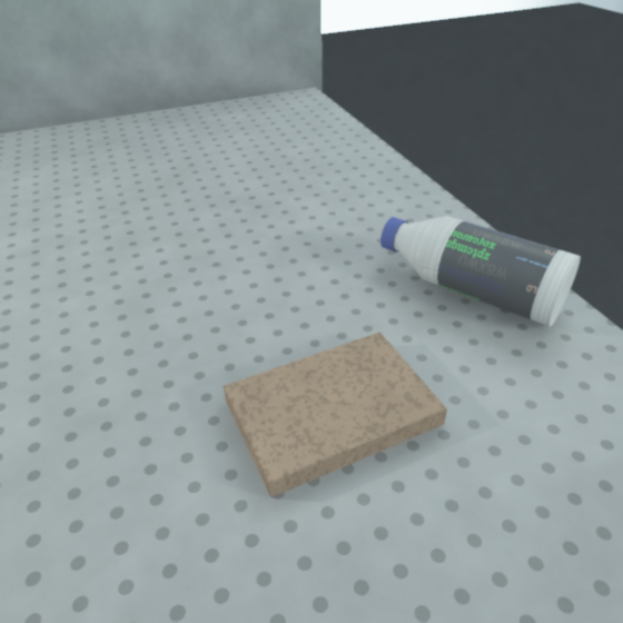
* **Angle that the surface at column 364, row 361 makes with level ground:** 0°
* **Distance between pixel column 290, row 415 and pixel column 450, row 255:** 194 millimetres
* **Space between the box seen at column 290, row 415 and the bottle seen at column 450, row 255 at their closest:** 82 millimetres
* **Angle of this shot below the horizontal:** 39°
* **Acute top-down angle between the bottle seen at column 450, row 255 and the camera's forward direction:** 53°
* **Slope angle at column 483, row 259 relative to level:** 49°
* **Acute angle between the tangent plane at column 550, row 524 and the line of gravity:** 90°
